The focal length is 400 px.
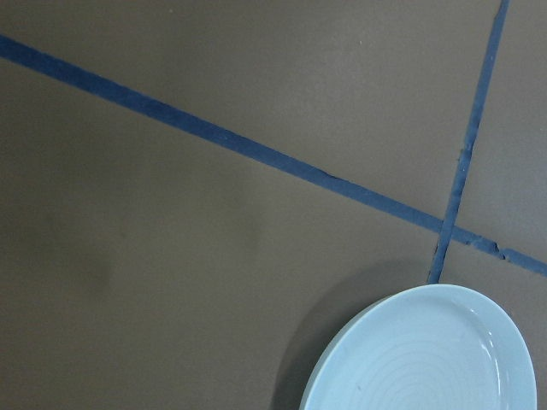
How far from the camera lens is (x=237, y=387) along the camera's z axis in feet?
0.734

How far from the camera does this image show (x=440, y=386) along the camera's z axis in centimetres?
26.7

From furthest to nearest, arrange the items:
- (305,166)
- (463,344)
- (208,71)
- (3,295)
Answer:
(463,344) > (305,166) > (208,71) > (3,295)

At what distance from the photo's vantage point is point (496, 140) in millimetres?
288

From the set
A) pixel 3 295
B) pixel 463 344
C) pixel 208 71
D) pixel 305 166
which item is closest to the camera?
pixel 3 295

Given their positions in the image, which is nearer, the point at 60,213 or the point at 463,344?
the point at 60,213

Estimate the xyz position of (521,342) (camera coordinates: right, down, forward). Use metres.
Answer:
(0.172, 0.093, 0.274)

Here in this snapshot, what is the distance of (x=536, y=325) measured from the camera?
0.998 feet

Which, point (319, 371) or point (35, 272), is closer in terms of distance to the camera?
point (35, 272)

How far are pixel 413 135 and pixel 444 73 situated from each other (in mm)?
50

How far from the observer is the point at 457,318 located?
0.268 meters

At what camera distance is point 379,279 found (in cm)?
25.5

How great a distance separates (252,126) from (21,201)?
12.1cm

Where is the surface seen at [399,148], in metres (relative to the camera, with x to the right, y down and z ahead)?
(0.082, -0.039, 0.259)

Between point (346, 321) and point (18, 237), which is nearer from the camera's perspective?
point (18, 237)

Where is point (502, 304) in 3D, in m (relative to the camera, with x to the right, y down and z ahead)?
(0.169, 0.072, 0.292)

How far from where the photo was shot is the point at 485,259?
11.24 inches

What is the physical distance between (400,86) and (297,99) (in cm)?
7.4

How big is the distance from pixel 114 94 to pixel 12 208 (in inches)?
2.88

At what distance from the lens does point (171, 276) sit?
8.29 inches

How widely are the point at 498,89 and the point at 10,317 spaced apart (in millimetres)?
334

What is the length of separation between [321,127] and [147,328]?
150 millimetres

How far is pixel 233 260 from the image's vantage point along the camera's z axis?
0.222 m
